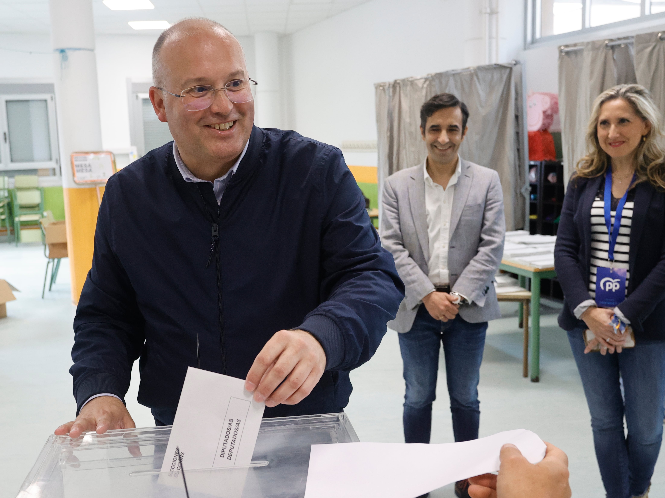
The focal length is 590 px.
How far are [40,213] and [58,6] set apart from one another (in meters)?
5.79

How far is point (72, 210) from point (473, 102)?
12.6 ft

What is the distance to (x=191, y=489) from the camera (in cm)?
84

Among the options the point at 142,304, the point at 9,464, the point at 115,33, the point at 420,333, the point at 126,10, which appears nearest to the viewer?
the point at 142,304

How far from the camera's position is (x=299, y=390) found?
0.90m

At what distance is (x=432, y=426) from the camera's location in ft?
10.3

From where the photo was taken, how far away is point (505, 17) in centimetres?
538

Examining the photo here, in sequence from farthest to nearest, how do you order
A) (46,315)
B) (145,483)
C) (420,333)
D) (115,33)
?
(115,33), (46,315), (420,333), (145,483)

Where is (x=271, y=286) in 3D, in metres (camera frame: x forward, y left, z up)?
(1.21, 0.12, -0.08)

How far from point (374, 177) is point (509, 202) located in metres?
3.54

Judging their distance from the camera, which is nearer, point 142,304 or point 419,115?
point 142,304

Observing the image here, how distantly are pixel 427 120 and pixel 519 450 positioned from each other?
6.45 feet

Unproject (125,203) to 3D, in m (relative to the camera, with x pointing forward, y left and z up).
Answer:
(1.28, 0.44, 0.10)

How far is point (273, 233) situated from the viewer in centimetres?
122

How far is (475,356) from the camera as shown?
2.45 meters

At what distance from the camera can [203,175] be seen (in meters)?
1.27

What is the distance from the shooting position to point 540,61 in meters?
5.24

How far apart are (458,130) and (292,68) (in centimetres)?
893

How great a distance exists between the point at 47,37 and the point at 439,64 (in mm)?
7457

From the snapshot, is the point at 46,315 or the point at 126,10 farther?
the point at 126,10

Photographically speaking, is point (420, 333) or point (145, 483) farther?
point (420, 333)

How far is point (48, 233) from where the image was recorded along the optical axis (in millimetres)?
6073

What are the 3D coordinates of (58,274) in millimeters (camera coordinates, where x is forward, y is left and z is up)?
(7802, 3547, -325)
